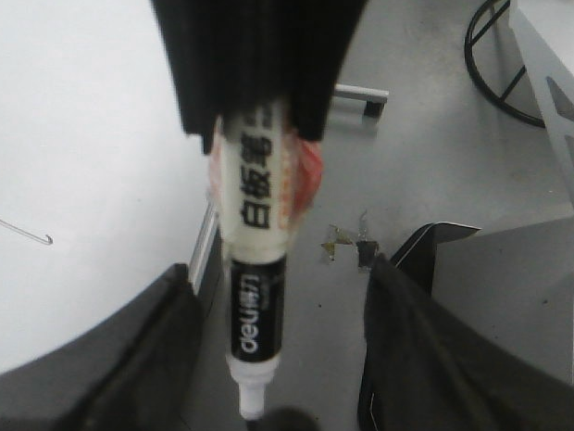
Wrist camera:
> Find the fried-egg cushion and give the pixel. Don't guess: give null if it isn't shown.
null
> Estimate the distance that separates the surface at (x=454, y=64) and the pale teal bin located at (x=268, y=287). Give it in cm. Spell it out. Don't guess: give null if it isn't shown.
null
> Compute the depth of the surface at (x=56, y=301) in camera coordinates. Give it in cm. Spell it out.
Thirty-three centimetres
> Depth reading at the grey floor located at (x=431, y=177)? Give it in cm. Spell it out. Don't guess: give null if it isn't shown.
One hundred twenty-five centimetres
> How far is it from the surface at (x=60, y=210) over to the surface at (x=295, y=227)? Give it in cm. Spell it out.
Twenty-seven centimetres
